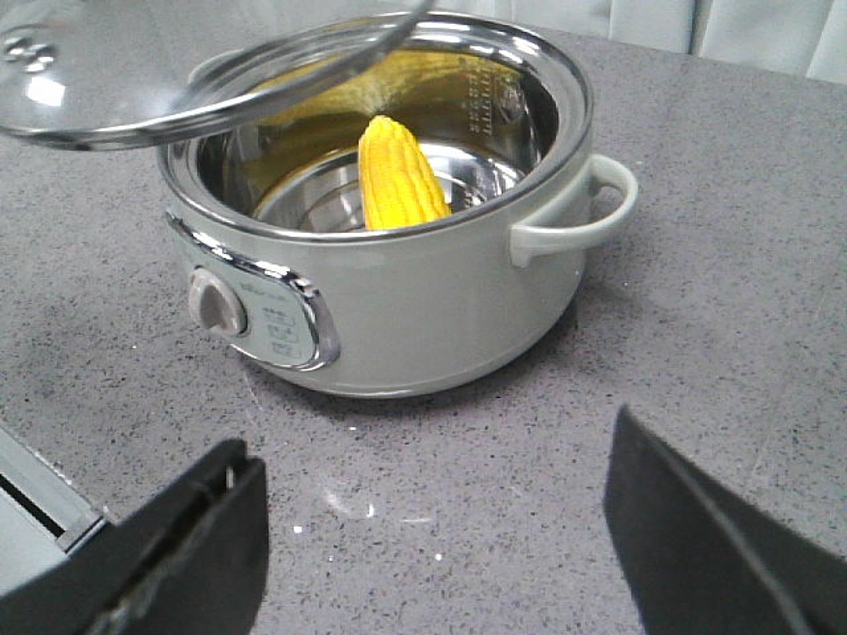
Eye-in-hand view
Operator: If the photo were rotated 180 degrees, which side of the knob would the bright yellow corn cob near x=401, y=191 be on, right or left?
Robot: left
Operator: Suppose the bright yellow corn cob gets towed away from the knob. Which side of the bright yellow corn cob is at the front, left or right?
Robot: right
